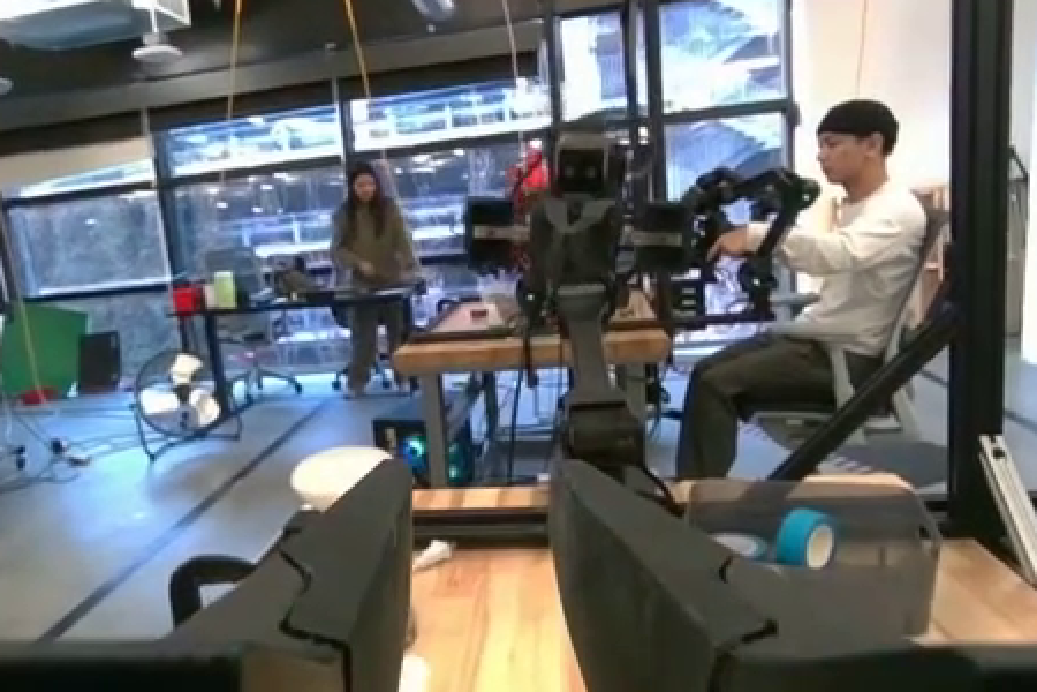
Wider than 2.2 centimetres? I mean the blue tape roll located at column 810, row 533. Yes or no?
Yes.

What is the depth value of the grey bin, in cm?
The grey bin has a depth from the camera of 60 centimetres.

